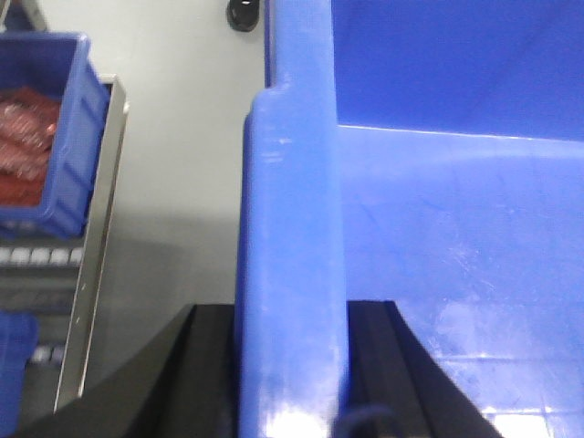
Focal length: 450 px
<question>Locate a blue bin and estimate the distance from the camera (cm). Write 'none' for anything that's not in the picture.</question>
<answer>(439, 228), 30.1 cm</answer>
